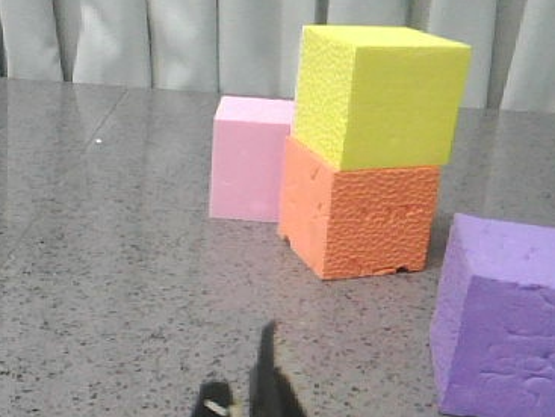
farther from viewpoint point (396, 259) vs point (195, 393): point (396, 259)
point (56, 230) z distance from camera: 41 centimeters
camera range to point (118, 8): 73 centimeters
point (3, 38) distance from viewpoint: 74 centimeters
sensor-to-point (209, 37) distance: 75 centimeters
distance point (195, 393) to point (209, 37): 53 centimeters
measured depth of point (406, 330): 34 centimeters
